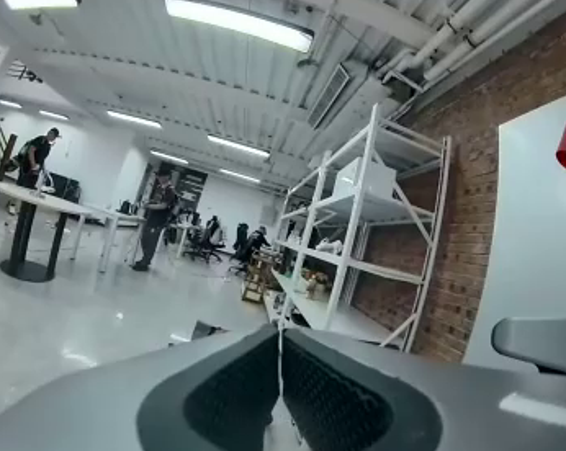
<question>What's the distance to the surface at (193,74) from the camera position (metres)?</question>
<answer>2.98 m</answer>
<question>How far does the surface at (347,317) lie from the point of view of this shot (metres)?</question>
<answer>1.78 m</answer>
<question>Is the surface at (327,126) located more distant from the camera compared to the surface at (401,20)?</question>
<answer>yes</answer>
